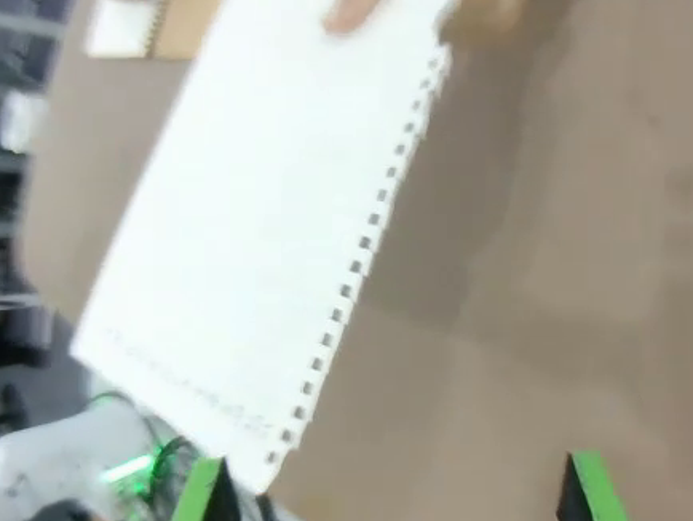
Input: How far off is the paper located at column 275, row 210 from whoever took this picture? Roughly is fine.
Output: It's roughly 23 centimeters from the lens.
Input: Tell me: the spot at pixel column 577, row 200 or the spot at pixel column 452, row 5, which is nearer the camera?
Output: The spot at pixel column 452, row 5, it seems.
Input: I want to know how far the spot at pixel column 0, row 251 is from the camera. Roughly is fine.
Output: Close to 239 centimeters.
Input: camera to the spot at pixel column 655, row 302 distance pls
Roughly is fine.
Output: About 30 centimeters from the camera.
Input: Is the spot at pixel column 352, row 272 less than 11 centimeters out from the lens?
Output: No
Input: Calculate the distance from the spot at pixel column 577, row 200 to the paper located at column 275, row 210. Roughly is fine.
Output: I'd say 19 centimeters.
